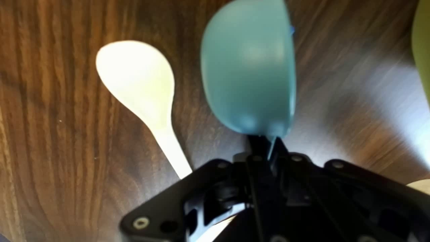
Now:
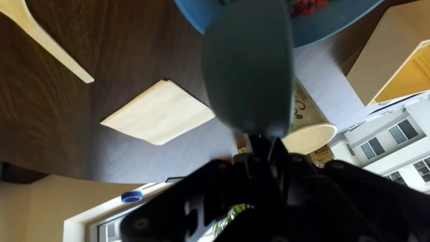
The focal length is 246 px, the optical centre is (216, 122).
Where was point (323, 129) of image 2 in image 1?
out of view
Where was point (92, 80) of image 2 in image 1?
hidden
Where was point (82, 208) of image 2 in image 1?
out of view
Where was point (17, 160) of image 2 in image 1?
out of view
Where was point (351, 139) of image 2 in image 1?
out of view
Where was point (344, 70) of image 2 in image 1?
out of view
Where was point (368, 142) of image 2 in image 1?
out of view
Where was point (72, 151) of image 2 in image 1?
out of view
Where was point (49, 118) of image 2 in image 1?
hidden
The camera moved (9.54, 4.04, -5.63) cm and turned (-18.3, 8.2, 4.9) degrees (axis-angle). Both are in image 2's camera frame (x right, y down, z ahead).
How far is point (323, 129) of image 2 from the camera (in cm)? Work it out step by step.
Same point in image 1: out of view, so can't triangulate
Estimated depth ≈ 27.0 cm
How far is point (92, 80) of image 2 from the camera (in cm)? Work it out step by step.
Same point in image 1: hidden, so can't triangulate
Estimated depth ≈ 27.8 cm
